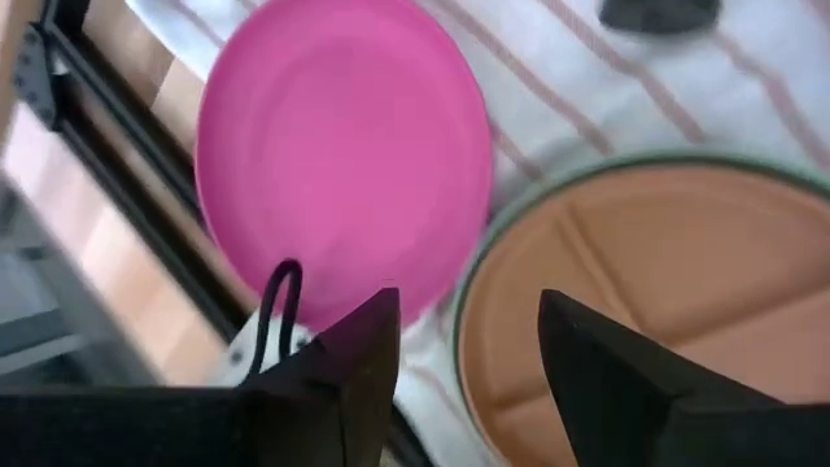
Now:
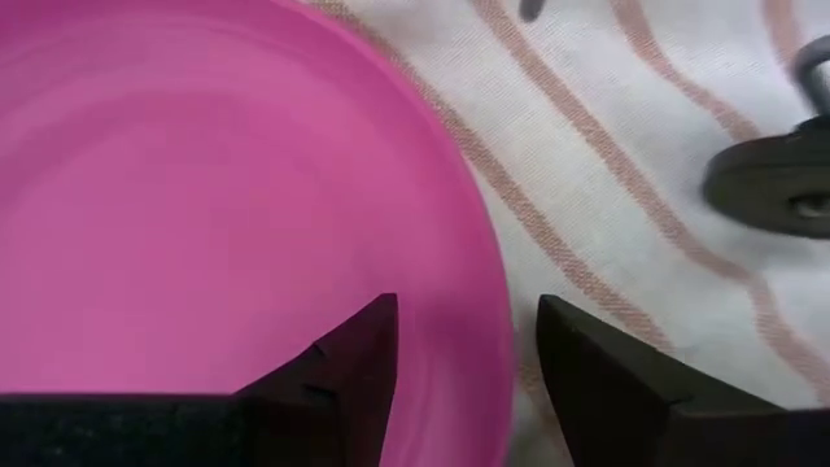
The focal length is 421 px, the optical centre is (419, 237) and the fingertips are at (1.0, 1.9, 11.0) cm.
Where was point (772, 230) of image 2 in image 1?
[655, 32]
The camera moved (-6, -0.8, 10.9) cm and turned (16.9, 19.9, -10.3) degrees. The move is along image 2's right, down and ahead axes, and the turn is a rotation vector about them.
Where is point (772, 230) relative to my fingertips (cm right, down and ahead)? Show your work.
Same point in image 1: (655, 32)
Lens distortion: small
With the camera's turn undone = (655, 32) rotated by (-16.9, -19.9, 10.3) degrees = (494, 209)
Shift in x = 494 - 772 = -278 px
Pixels from centre = 494 - 419 = 75 px
Depth = (focal length * move right - pixels from centre * move ahead) / shift = (421 * (-6) - 75 * 10.9) / (-278) = (-2526 - 817.5) / (-278) = -3343.5 / (-278) = 12.0 cm
Right of the camera ~ 10.2 cm
Down from the camera ~ -0.2 cm
From the fingertips = (right, down, depth) - fingertips = (10.2, -0.2, 12.0) - (1.0, 1.9, 11.0) = (9.2, -2.1, 1.0) cm
Is that point where the fingertips would close? no
